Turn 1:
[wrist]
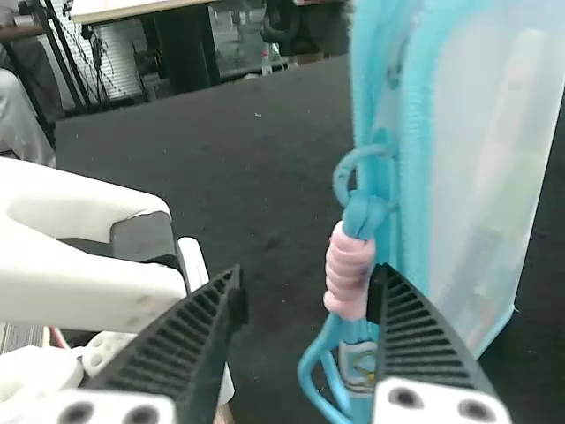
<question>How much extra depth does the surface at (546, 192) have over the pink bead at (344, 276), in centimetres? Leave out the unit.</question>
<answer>19.8</answer>
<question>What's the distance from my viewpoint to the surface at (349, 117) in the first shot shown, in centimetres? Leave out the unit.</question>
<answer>47.1</answer>
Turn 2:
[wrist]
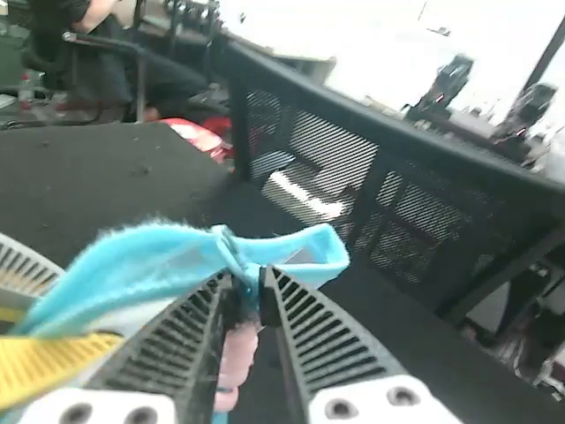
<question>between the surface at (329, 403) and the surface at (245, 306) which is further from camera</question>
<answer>surface at (245, 306)</answer>
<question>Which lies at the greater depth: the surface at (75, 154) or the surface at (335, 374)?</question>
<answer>surface at (75, 154)</answer>
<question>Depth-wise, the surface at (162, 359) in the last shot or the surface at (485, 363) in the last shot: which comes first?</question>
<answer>surface at (162, 359) in the last shot</answer>
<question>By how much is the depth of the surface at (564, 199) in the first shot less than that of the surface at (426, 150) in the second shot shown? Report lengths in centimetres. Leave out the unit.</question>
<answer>16.1</answer>
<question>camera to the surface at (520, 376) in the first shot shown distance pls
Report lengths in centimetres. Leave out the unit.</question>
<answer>21.9</answer>
